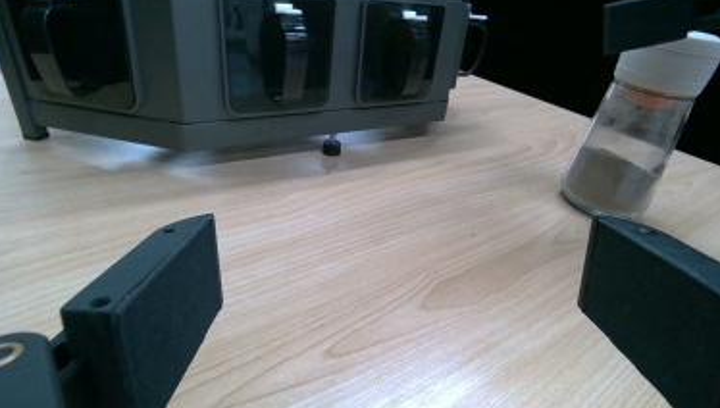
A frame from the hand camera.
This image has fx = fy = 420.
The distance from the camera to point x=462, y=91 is 71.8 centimeters.
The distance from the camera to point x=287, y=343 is 19.9 centimeters.
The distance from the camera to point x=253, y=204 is 30.6 centimeters.
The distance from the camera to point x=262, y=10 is 30.2 centimeters.
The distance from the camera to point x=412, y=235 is 29.6 centimeters.
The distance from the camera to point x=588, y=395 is 19.4 centimeters.
